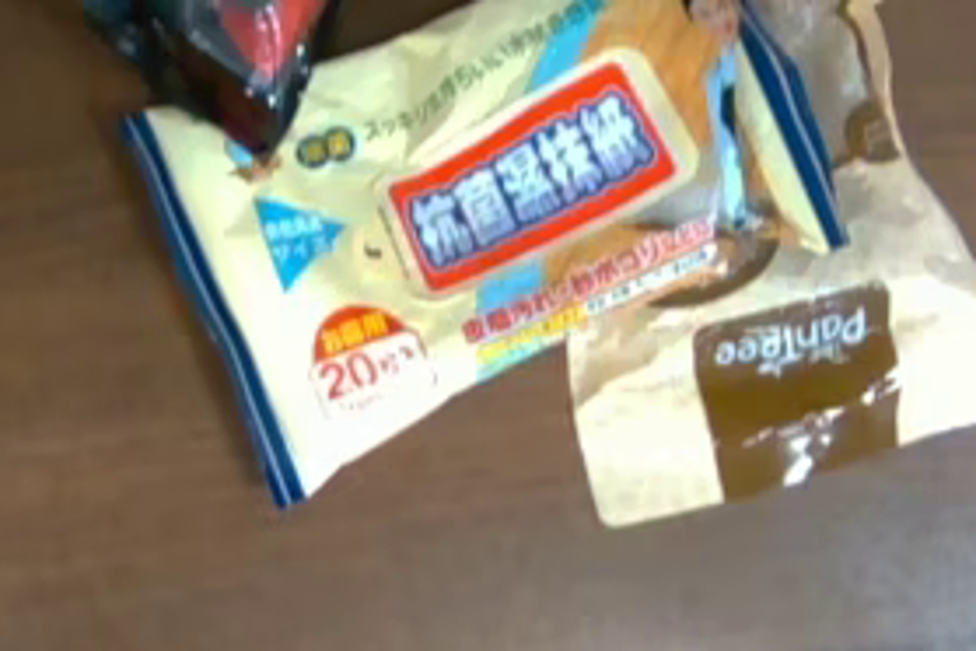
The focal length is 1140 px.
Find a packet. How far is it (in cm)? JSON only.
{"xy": [484, 197], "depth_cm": 35.8}
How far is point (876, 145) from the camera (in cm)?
39.9
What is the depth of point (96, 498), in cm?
37.0
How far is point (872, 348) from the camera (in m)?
0.40
